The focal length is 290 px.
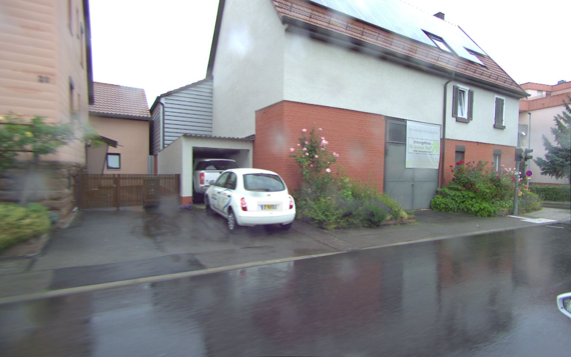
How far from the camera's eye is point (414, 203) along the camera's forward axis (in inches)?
517

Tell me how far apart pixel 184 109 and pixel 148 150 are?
6.16m

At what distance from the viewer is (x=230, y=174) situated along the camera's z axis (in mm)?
7056

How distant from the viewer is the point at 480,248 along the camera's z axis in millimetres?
12721

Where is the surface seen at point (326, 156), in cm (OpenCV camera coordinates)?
(123, -74, 926)

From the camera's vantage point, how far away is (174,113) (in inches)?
608

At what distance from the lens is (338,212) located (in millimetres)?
8243

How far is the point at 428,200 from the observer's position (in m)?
13.6

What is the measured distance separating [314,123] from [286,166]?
1.82m

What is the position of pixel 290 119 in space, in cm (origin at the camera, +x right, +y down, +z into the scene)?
(9, -195, 968)

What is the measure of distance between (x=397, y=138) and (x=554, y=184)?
24473mm

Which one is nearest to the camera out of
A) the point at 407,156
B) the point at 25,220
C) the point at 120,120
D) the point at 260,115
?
the point at 25,220

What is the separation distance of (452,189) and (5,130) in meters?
14.9

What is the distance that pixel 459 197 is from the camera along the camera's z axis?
1318cm

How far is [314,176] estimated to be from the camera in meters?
9.37

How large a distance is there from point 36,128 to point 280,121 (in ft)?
20.4

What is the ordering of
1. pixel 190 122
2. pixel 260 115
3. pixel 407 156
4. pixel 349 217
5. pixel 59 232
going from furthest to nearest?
pixel 190 122 → pixel 407 156 → pixel 260 115 → pixel 349 217 → pixel 59 232

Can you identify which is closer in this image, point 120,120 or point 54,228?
point 54,228

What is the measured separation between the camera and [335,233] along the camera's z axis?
802 cm

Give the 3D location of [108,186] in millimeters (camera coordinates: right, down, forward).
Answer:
(-5825, 165, 9498)

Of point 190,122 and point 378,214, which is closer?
point 378,214

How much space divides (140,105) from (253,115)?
10.8m

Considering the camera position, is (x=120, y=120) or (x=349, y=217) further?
(x=120, y=120)
